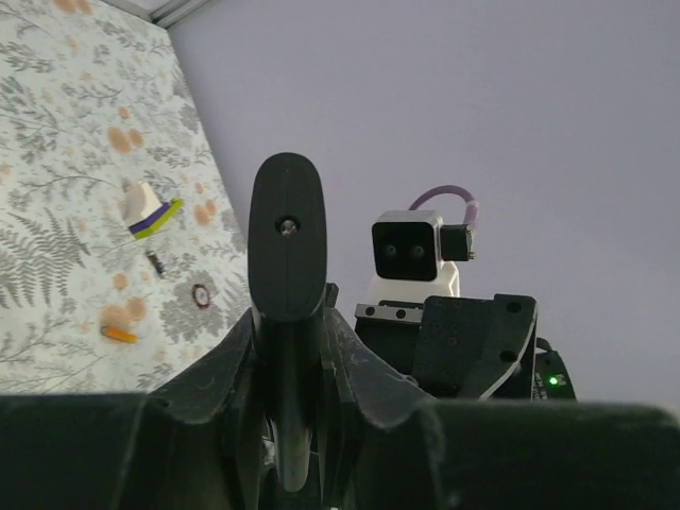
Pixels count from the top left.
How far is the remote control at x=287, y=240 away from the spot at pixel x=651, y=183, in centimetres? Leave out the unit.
78.4

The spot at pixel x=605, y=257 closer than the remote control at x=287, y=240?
no

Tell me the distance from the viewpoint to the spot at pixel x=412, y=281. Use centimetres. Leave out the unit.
30.5

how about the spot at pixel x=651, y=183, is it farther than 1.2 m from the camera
no

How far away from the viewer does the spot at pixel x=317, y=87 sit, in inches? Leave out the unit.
31.8

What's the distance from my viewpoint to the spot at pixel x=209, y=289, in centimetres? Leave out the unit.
70.6

